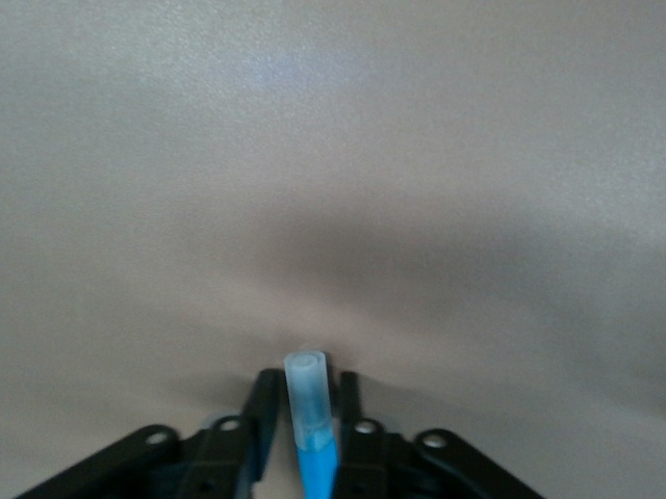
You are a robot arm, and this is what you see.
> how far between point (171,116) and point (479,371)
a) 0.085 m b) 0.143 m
b
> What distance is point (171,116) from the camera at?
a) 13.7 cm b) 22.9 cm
a
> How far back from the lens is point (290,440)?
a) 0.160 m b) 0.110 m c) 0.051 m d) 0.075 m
a
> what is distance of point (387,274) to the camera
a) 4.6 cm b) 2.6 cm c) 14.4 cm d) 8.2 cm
c
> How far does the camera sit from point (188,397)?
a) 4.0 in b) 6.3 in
b
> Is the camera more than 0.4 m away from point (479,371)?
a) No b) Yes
a
